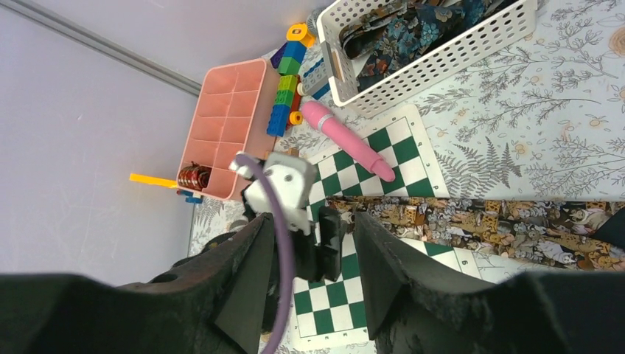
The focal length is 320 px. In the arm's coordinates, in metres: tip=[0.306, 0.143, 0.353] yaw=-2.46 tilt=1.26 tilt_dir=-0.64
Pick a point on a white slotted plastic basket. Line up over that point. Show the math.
White slotted plastic basket: pixel (442, 59)
Where the gripper would land: (481, 255)
Error right in the image ≈ 0.001 m
Error up in the image ≈ 0.265 m
Image right, in the arm's axes = (cos(yaw), sin(yaw)) = (cos(-2.46), sin(-2.46)) = (-0.777, -0.630)
Image up, in the arm's axes = (-sin(yaw), cos(yaw)) = (0.630, -0.777)
Move = error right * image right + error up * image up = 0.001 * (-0.777, -0.630) + 0.265 * (0.630, -0.777) = (0.166, -0.207) m
Goal = tip + move = (0.306, 0.143) + (0.166, -0.207) = (0.472, -0.064) m
Distance to move = sqrt(0.166^2 + (-0.207)^2) = 0.265 m
Already lined up (within 0.02 m)? 0.265 >= 0.02, so no
